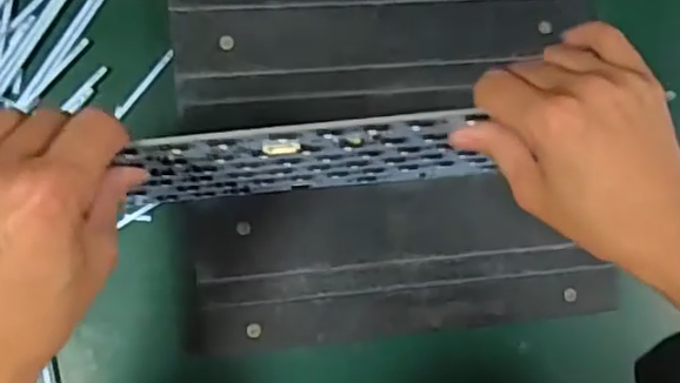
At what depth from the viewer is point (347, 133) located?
299mm

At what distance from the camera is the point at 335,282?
400 millimetres

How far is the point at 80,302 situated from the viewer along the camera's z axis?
0.874 feet

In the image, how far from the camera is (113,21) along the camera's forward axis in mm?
422

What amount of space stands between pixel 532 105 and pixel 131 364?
27.3 cm

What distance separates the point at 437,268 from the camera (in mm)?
405

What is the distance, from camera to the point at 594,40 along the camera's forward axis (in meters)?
0.297

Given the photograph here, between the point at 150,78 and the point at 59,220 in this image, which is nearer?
the point at 59,220

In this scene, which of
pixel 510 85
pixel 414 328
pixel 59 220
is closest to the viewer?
pixel 59 220

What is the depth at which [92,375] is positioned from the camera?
1.326 feet

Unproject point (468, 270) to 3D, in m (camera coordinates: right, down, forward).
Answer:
(0.077, 0.047, 0.404)

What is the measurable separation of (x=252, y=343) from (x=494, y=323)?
0.146 meters

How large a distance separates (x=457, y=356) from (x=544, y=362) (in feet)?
0.176

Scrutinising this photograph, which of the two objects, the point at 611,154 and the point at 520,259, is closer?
the point at 611,154

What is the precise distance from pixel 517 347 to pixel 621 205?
181mm

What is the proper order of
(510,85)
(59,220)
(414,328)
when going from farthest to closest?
1. (414,328)
2. (510,85)
3. (59,220)

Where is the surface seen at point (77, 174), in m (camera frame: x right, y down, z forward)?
(-0.091, -0.005, 0.254)

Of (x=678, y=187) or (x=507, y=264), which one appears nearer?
(x=678, y=187)

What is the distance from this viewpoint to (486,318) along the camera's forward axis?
0.419 meters

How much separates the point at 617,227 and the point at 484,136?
68mm

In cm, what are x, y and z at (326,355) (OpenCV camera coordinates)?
(-0.7, 9.7, 40.6)

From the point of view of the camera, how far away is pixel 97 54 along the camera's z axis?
419 millimetres

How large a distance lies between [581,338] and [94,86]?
0.320 meters
